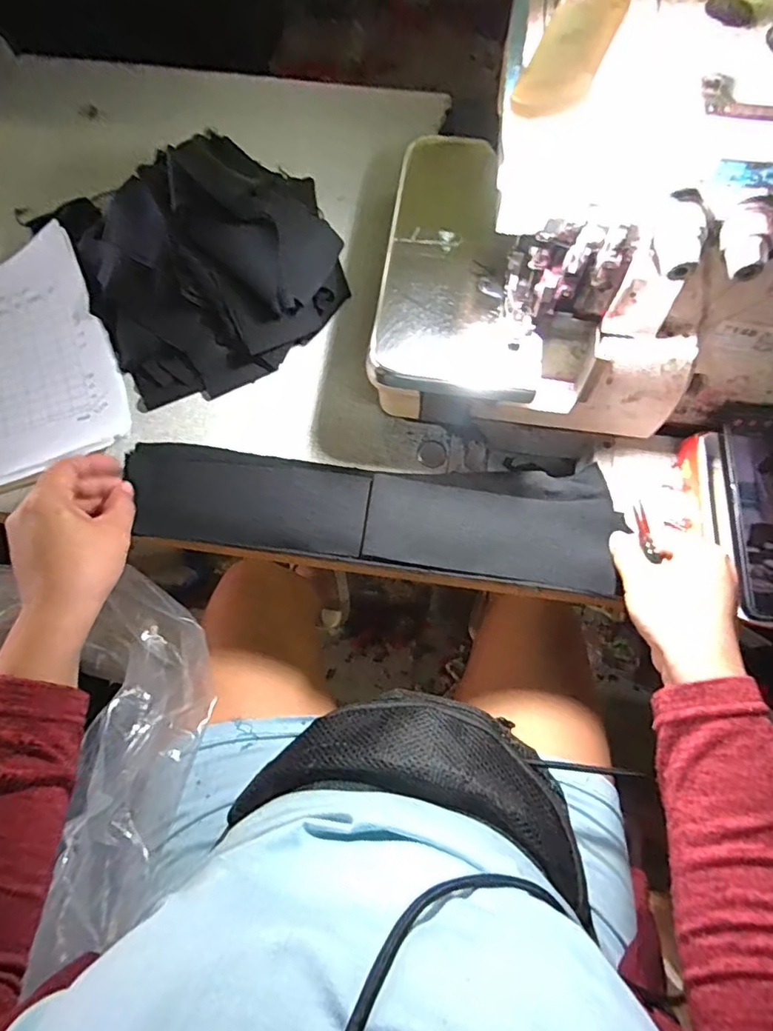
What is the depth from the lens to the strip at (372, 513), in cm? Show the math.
Opposite edges: (134, 494), (620, 523)
True span parallel to the image plane ≈ 39.0 cm
Span in the image = √((620 - 134)² + (523 - 494)²) = 487 px
Focal length ≈ 530 px
Distance = focal length × true span / span in the image = 530 × 39.0 / 487 = 42.4 cm
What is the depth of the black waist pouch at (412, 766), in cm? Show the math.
Opposite edges: (230, 808), (592, 918)
True span parallel to the image plane ≈ 27.9 cm
Span in the image = √((592 - 230)² + (918 - 808)²) = 378 px
Distance = focal length × true span / span in the image = 530 × 27.9 / 378 = 39.1 cm
